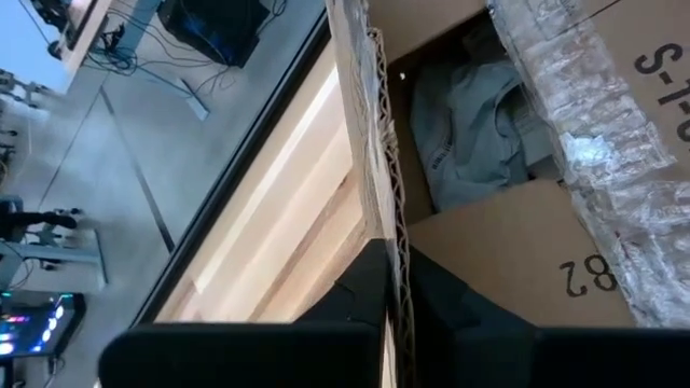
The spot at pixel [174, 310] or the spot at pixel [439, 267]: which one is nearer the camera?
That would be the spot at pixel [439, 267].

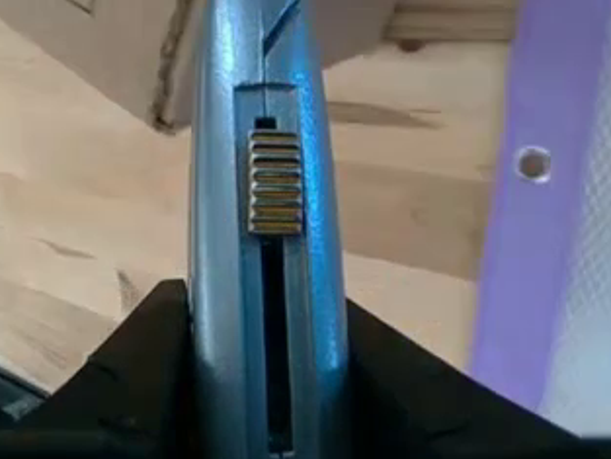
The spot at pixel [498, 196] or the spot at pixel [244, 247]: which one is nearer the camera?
That would be the spot at pixel [244, 247].

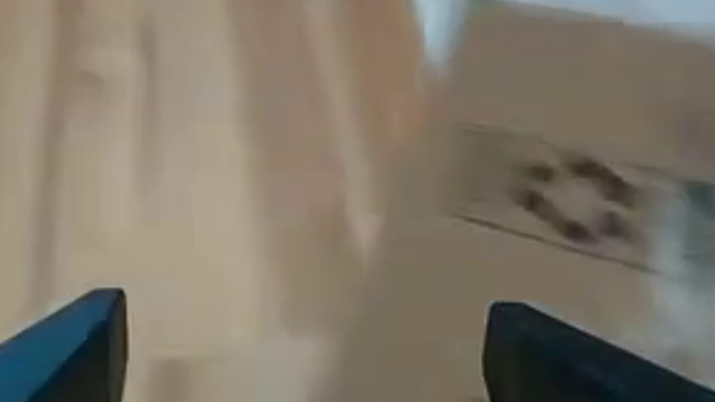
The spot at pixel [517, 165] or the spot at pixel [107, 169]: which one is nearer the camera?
That would be the spot at pixel [517, 165].

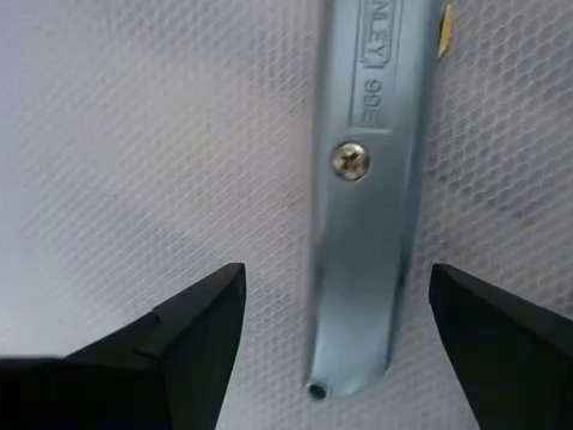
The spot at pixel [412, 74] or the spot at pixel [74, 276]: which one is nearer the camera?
That would be the spot at pixel [412, 74].

